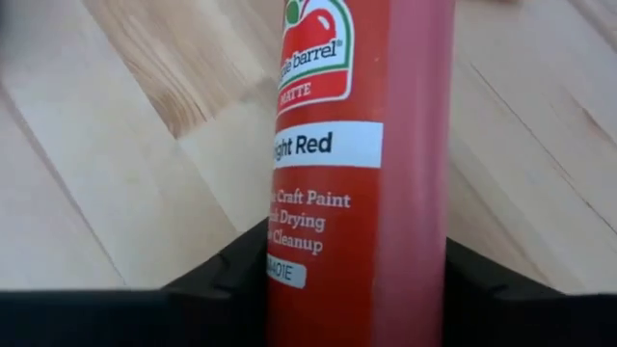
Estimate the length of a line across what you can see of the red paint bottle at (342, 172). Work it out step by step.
Physical size ≈ 3.9 cm
Opposite edges: (274, 170), (444, 176)
Size in the image = √((444 - 274)² + (176 - 170)²) = 170 px
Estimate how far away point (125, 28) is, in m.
0.125
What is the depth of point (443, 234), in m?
0.068
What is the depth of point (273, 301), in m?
0.073
